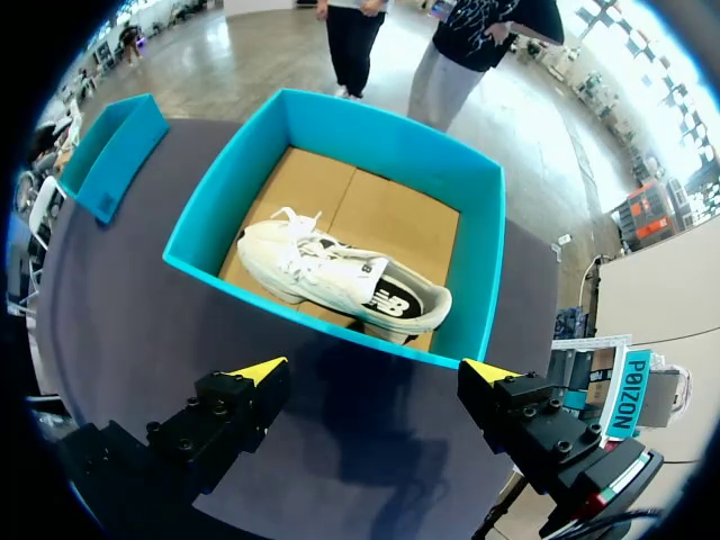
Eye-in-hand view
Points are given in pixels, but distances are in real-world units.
Q: Say how far the spot at (401, 394) is from the spot at (321, 383).
A: 124 mm
Q: Tell me the distance from the viewpoint to the spot at (268, 244).
A: 270 mm
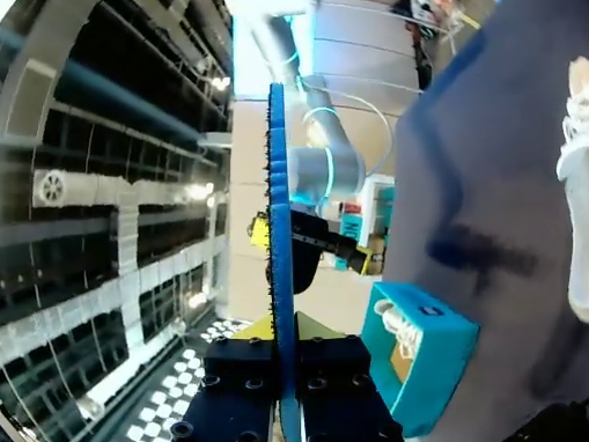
Q: Say how far the spot at (152, 198) is from the spot at (154, 287).
A: 2192 mm
Q: Tell me the distance from the viewpoint to the spot at (154, 287).
A: 5178 mm
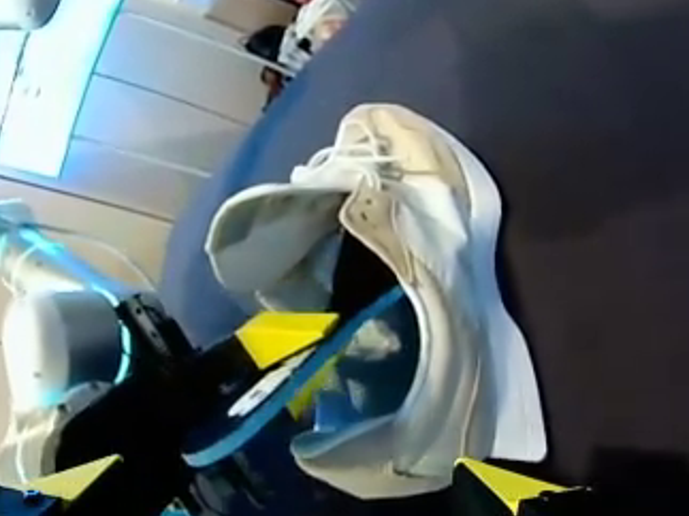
Q: Say how far the spot at (653, 418) is from the spot at (156, 252).
A: 2344 mm
Q: Tell me the distance from the viewpoint to the spot at (265, 41).
A: 2633 mm
